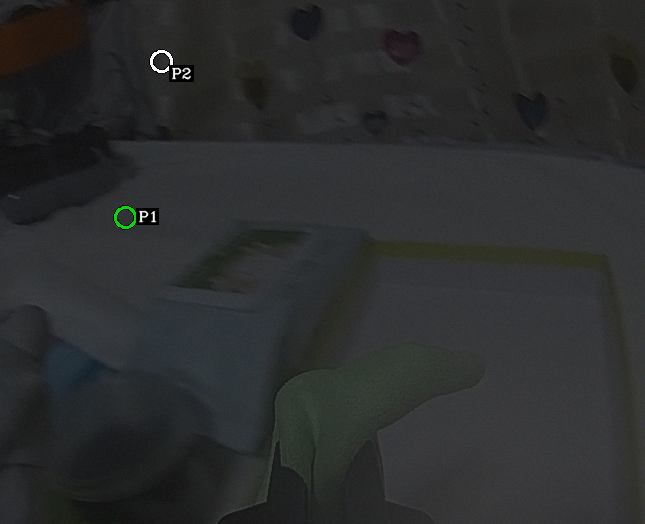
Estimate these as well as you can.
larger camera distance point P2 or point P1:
point P2
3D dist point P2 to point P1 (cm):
28.7
